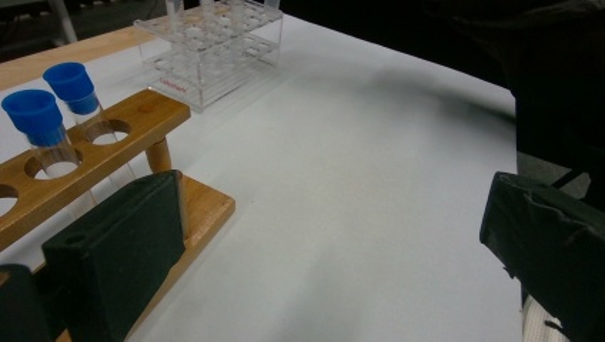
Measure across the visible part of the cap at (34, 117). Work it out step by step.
Real size ≈ 1.6 cm
Endpoints: (18, 128), (56, 104)
Size in pixels = √((56 − 18)² + (128 − 104)²) = 45 px
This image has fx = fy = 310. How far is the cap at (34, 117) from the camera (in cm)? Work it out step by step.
Distance = focal length × real size ÷ size in pixels = 310 × 1.6 ÷ 45 = 11.0 cm
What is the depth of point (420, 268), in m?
0.232
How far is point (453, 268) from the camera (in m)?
0.236
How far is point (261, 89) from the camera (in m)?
0.387
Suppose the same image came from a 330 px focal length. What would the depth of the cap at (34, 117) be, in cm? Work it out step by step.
Distance = focal length × real size ÷ size in pixels = 330 × 1.6 ÷ 45 = 11.7 cm
